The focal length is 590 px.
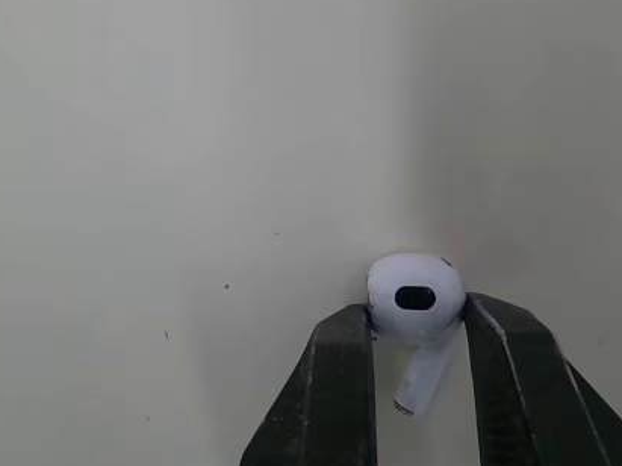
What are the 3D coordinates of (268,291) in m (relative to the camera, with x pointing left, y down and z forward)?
(0.007, 0.010, 0.105)

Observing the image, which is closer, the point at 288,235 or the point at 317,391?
the point at 317,391

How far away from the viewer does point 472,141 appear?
0.095 metres

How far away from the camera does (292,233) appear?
0.336ft

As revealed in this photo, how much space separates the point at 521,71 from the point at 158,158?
0.060 metres

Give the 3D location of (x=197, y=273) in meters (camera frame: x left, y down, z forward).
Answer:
(0.019, 0.007, 0.105)

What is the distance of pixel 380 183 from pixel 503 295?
3.0cm

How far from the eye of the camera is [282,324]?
10.7cm

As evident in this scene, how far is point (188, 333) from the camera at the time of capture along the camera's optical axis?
0.357 feet

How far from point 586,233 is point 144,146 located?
0.249 ft

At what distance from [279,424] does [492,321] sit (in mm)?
32

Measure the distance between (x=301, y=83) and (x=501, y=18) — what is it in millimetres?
32

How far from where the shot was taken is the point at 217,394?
4.41 inches

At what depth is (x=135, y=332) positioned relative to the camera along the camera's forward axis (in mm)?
110

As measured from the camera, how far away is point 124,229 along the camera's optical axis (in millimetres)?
104

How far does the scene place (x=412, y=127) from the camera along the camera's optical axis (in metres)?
0.095

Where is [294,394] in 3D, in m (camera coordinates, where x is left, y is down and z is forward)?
(0.002, 0.020, 0.072)

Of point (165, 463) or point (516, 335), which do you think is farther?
point (165, 463)

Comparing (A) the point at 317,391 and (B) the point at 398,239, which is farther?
(B) the point at 398,239

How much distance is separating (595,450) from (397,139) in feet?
0.181

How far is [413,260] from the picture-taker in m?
0.099
